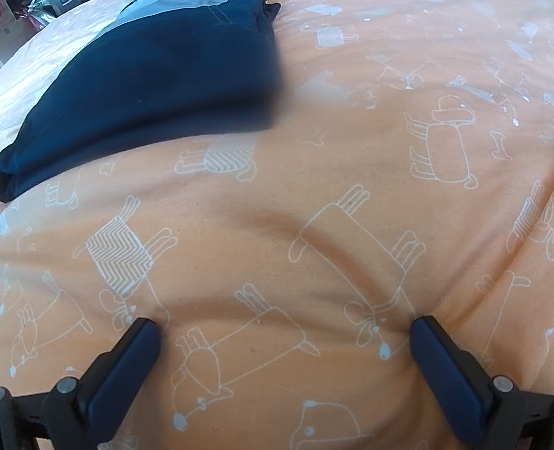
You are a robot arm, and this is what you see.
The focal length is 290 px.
The depth of pixel (57, 131) exceeds that of pixel (427, 440) by 3.3 inches.
The depth of pixel (169, 61) exceeds that of pixel (136, 267) by 2.3 inches.
The depth of pixel (97, 82) exceeds that of pixel (437, 417) by 3.7 inches.
